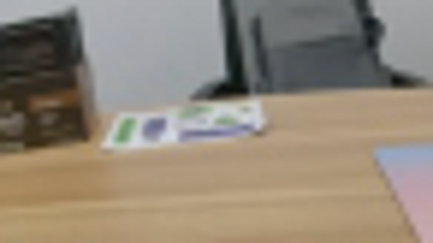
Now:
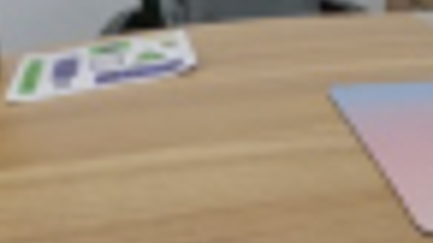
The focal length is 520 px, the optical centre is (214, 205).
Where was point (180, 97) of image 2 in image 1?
[248, 153]
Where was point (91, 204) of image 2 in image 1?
[167, 228]
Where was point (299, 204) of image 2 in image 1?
[331, 235]
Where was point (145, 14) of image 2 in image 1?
[232, 85]
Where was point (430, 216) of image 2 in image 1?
out of view
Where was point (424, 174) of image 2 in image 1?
out of view
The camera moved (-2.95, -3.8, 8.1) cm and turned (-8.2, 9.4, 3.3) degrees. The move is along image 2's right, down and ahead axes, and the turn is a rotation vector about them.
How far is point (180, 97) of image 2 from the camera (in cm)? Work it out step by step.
In image 1: (248, 153)
Lens distortion: small
With the camera's turn undone = (248, 153) rotated by (8.2, -9.4, -3.3) degrees = (157, 76)
Disparity in x = 157 − 180 = -23 px
Pixels from centre = 157 − 214 = -57 px
Depth = (focal length × move right − pixels from centre × move ahead) ÷ disparity = (520 × (-2.95) − (-57) × 8.1) ÷ (-23) = (-1534 − (-461.7)) ÷ (-23) = -1072.3 ÷ (-23) = 46.6 cm
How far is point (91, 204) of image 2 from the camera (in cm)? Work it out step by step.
In image 1: (167, 228)
Lens distortion: small
With the camera's turn undone = (167, 228) rotated by (8.2, -9.4, -3.3) degrees = (78, 158)
Disparity in y = 158 − 204 = -46 px
Pixels from centre = 158 − 205 = -47 px
Depth = (focal length × move down − pixels from centre × move ahead) ÷ disparity = (520 × (-3.8) − (-47) × 8.1) ÷ (-46) = (-1976 − (-380.7)) ÷ (-46) = -1595.3 ÷ (-46) = 34.7 cm
